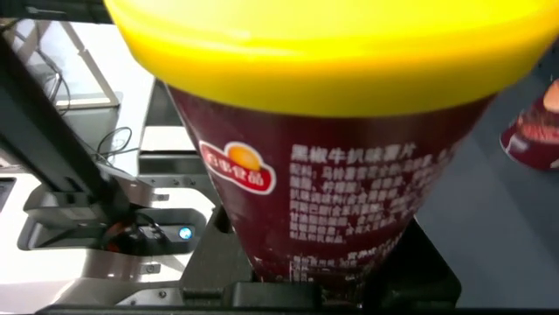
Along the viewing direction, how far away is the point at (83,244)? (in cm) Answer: Around 35.6 cm.
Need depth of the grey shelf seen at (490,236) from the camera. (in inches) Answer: Roughly 10.5 in.
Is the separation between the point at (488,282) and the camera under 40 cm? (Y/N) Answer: Y
